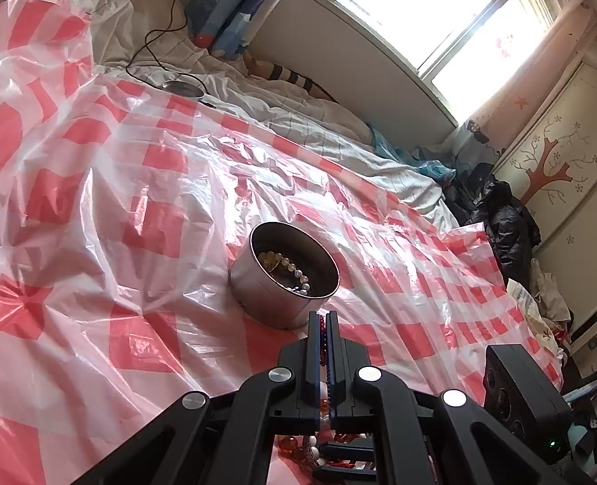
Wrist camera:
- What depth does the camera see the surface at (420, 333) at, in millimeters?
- Estimated at 355 millimeters.
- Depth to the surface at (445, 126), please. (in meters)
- The surface at (445, 126) sits about 1.269 meters away.
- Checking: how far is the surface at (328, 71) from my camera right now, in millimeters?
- I'd say 982 millimeters.
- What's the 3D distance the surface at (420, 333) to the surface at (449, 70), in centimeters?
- Approximately 148.0 centimeters.
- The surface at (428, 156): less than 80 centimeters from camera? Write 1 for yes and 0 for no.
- 0
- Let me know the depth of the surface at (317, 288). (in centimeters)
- I'd say 27.5 centimeters.
